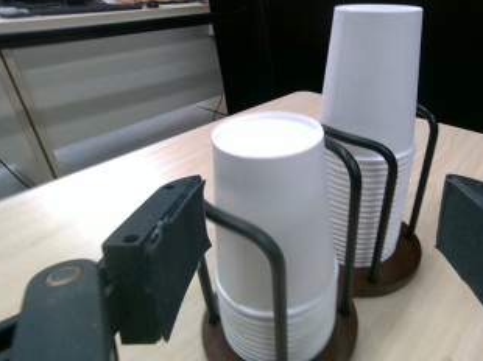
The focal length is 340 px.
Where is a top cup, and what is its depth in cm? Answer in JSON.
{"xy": [371, 77], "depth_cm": 20.4}
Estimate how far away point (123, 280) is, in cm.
6.5
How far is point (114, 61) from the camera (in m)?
1.496
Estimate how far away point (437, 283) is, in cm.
27.4
